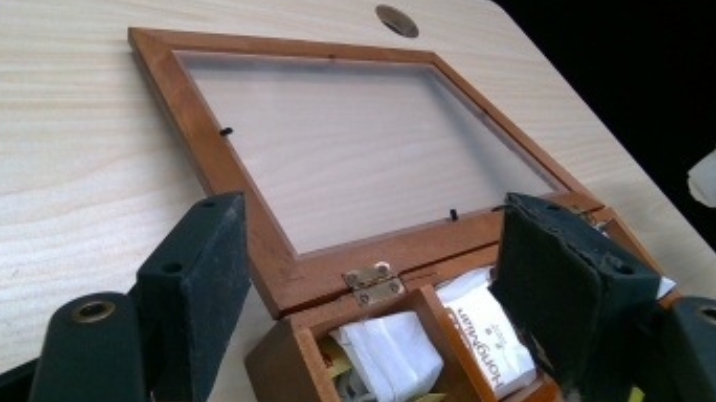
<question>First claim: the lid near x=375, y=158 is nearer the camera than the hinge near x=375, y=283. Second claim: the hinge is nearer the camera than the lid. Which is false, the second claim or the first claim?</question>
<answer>The first claim</answer>
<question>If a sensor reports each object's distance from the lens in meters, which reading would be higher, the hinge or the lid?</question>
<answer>The lid</answer>
